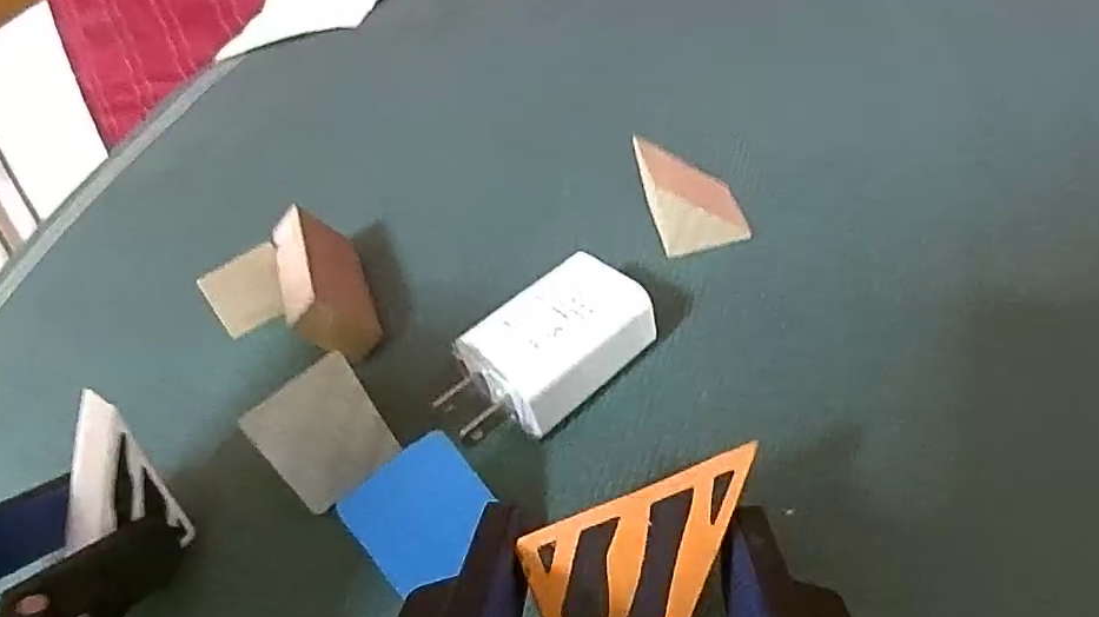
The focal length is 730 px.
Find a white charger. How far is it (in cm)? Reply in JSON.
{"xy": [560, 339], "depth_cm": 17.5}
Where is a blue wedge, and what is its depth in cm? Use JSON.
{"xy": [416, 515], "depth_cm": 14.8}
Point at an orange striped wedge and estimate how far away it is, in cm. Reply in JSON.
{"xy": [642, 575], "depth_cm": 10.8}
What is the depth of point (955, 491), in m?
0.149
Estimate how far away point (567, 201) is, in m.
0.254
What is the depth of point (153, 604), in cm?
16.1
